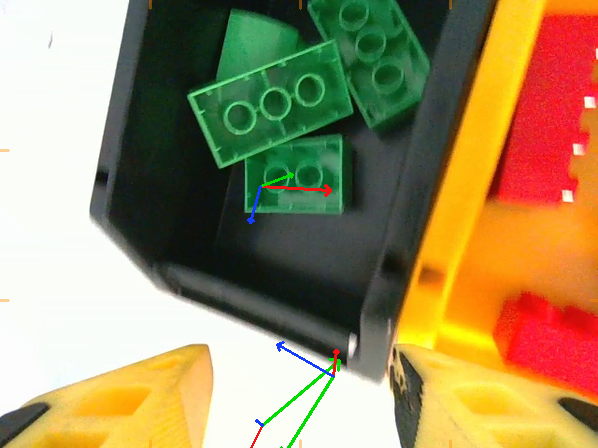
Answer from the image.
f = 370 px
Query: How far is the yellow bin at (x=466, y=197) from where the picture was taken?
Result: 9.3 cm
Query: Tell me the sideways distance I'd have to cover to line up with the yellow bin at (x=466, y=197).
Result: right 4.2 cm
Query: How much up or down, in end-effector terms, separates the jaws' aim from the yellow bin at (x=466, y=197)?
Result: up 3.8 cm
